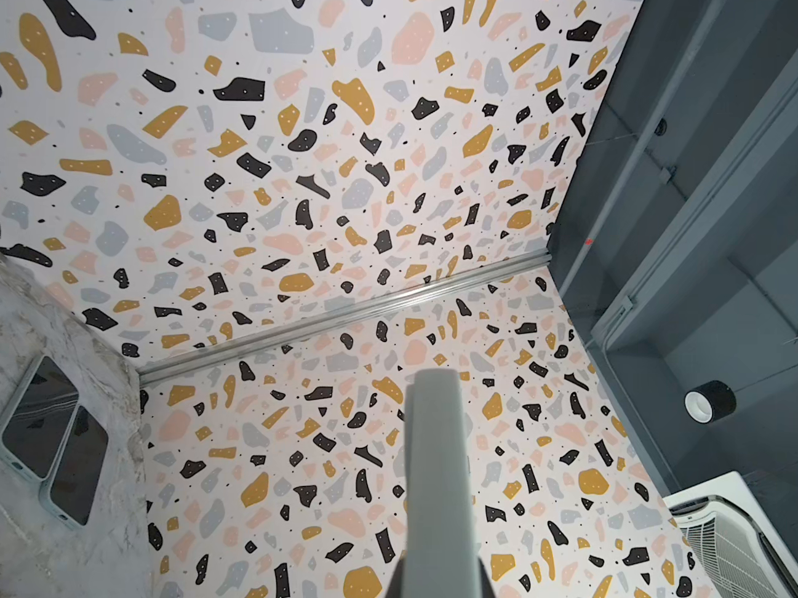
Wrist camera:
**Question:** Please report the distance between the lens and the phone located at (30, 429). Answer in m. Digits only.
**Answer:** 0.471

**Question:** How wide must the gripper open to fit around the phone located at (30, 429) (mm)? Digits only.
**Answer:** 72

